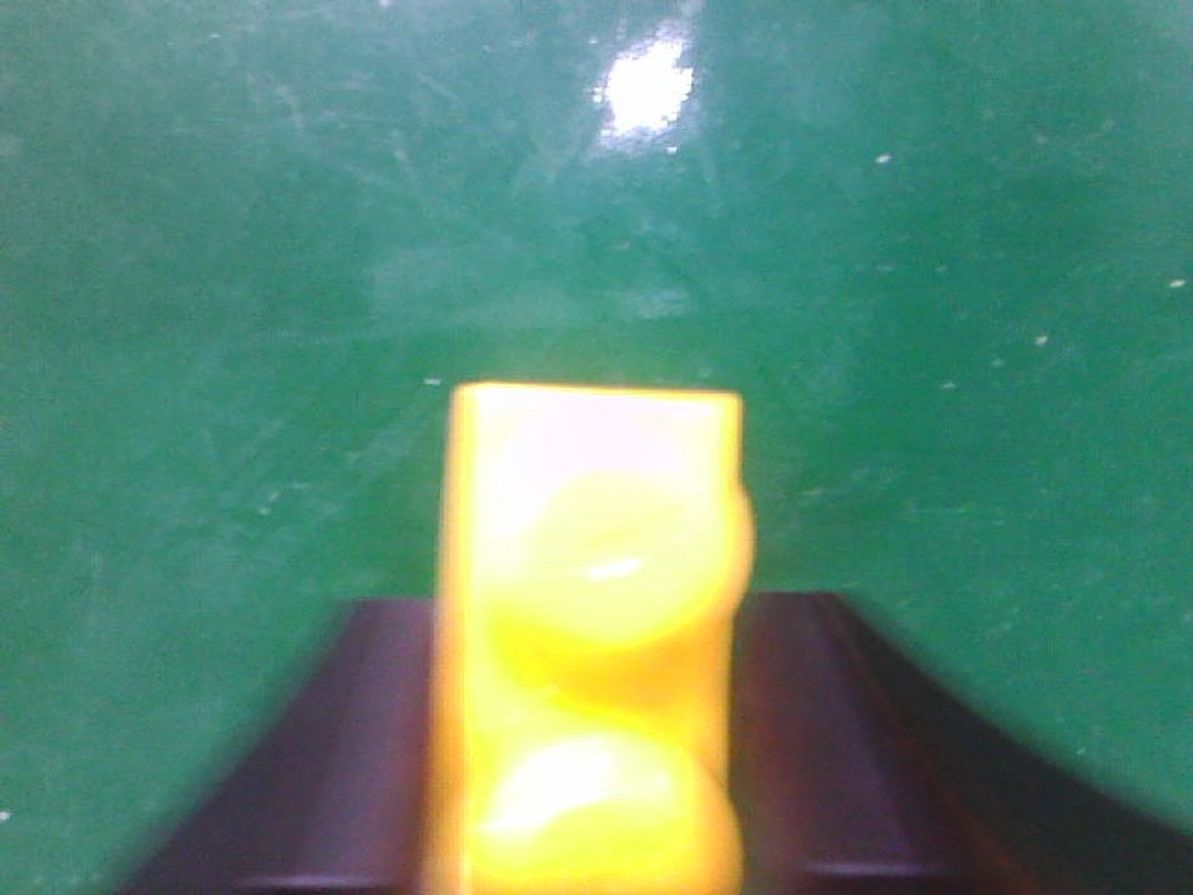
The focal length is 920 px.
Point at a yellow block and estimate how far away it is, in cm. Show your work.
Pixel: (599, 536)
Edge pixels: (438, 638), (729, 648)
Span in the image = sqrt((729 - 438)**2 + (648 - 638)**2) = 291 px
Physical span ~ 3.3 cm
Distance from the camera = focal length * physical span / span in the image = 920 * 3.3 / 291 = 10.4 cm
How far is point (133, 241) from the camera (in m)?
0.15
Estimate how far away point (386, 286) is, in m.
0.15
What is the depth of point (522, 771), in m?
0.10
